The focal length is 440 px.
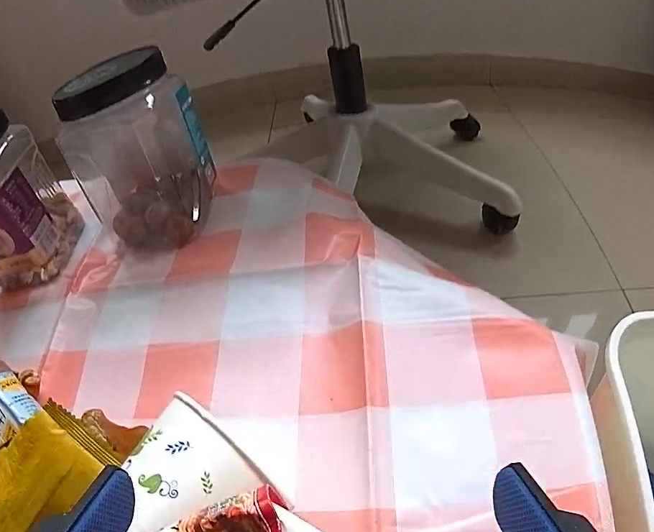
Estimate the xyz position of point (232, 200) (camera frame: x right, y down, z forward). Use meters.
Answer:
(-0.086, -0.062, 0.400)

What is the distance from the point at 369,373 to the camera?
0.815 feet

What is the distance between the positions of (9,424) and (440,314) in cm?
27.9

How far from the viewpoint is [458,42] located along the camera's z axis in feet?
3.465

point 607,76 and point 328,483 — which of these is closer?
point 328,483

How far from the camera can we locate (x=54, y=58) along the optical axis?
3.242ft

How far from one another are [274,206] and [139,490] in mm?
262

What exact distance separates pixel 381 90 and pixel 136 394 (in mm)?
1076

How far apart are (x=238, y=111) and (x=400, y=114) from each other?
573mm

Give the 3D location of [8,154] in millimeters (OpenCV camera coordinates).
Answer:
(-269, -111, 302)

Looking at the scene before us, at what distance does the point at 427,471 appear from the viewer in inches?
8.15

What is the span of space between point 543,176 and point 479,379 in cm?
70.2

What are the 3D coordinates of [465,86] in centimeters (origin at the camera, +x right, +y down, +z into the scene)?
(37.6, -50.8, 111.8)

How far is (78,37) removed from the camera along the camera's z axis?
96.2 cm

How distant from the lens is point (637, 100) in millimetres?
1050

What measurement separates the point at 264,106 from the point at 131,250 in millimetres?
903

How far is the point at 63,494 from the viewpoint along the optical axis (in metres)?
0.179

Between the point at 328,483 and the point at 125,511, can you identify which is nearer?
the point at 125,511

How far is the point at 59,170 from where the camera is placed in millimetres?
1179

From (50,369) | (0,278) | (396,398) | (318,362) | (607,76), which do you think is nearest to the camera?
(396,398)

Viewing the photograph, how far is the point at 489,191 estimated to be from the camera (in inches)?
25.39

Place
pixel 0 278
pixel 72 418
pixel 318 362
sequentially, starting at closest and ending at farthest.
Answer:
pixel 72 418
pixel 318 362
pixel 0 278

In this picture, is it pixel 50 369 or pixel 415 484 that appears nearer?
pixel 415 484
